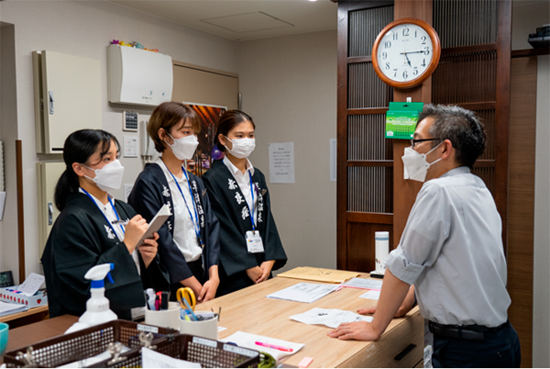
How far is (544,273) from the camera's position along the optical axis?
10.4 ft

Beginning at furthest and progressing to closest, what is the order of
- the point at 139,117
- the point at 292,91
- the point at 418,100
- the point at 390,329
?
1. the point at 292,91
2. the point at 139,117
3. the point at 418,100
4. the point at 390,329

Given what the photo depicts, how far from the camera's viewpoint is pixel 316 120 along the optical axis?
439 centimetres

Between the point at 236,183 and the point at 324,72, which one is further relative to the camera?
the point at 324,72

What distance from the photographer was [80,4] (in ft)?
10.8

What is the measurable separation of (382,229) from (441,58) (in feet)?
3.52

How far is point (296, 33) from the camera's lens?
14.6 ft

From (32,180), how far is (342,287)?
6.90 ft

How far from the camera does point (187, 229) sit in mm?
2297

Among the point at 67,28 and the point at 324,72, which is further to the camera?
the point at 324,72

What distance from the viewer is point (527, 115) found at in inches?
124

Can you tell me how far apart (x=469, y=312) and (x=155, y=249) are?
120cm

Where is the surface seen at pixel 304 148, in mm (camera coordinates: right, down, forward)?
(281, -342, 4473)

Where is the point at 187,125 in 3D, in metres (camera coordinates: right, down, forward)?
(-0.44, -0.30, 2.37)

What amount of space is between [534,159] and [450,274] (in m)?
2.08

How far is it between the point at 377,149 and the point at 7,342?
212 cm

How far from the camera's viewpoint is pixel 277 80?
4.60 meters

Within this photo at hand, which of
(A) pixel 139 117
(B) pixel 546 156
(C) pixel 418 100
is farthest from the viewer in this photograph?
(A) pixel 139 117

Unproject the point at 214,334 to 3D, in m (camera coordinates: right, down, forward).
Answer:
(-0.15, 0.37, 1.17)

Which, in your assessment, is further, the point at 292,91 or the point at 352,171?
the point at 292,91

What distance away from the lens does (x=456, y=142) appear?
1.61m

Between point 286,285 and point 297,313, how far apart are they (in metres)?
0.49

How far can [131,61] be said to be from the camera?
347 centimetres
